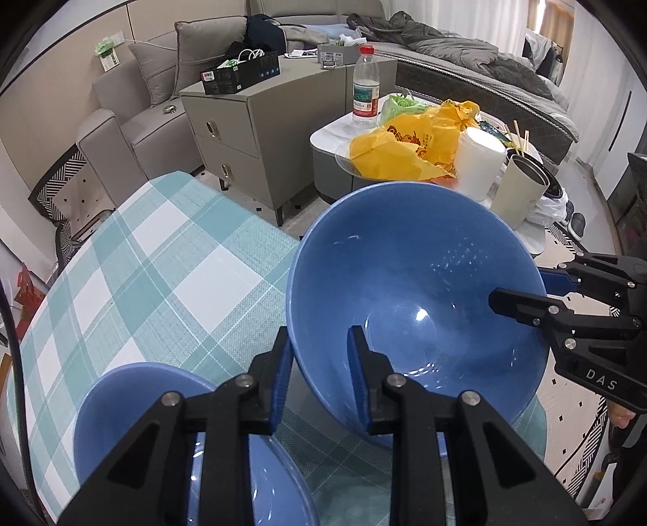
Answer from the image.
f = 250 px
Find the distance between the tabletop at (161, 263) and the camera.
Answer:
~25.5 centimeters
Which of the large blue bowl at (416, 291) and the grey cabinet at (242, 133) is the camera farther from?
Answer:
the grey cabinet
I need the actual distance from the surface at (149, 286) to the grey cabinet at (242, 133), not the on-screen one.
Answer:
~47.6 centimeters
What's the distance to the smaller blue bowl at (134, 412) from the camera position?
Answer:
~11.1 centimeters
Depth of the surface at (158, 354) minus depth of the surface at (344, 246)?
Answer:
~4.0 centimeters
